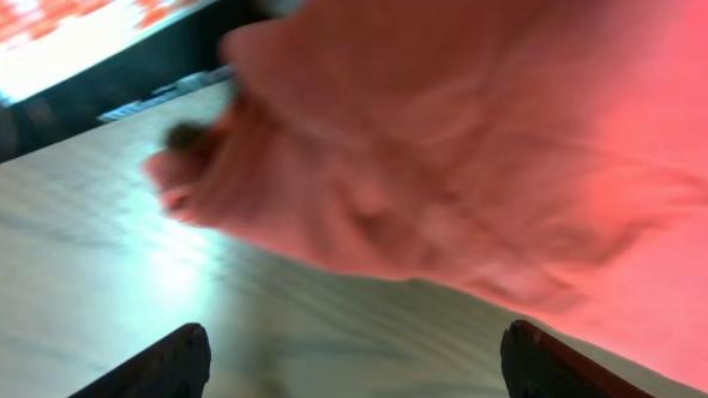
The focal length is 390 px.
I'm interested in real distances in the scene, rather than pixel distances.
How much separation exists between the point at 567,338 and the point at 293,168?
0.601ft

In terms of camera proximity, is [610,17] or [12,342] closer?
[610,17]

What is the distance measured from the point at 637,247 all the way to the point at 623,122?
7.3cm

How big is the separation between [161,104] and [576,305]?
0.722ft

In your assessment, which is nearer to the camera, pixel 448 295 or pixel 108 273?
pixel 108 273

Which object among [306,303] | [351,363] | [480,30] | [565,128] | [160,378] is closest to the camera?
[160,378]

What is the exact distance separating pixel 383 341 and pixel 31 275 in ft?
0.528

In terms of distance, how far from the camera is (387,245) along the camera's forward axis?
0.177 metres

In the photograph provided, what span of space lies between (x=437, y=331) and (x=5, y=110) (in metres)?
0.199

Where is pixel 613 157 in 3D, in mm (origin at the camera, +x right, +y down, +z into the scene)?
(118, -19, 175)

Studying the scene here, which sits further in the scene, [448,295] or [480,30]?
[448,295]

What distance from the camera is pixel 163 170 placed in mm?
149

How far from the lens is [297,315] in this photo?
0.189 meters

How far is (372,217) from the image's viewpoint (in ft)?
0.560

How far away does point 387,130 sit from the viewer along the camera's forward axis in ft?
0.513

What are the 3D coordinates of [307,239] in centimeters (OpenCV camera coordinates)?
(-2.0, 1.7, 16.8)

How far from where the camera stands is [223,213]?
156mm

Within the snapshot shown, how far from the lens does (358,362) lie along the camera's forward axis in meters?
0.210

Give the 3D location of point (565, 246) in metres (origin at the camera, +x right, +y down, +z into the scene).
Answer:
(0.105, 0.024, 0.192)

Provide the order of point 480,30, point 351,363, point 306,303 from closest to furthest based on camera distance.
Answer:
point 480,30, point 306,303, point 351,363

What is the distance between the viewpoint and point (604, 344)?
0.735ft

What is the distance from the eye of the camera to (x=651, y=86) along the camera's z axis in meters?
0.161

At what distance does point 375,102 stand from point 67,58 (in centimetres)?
9.7
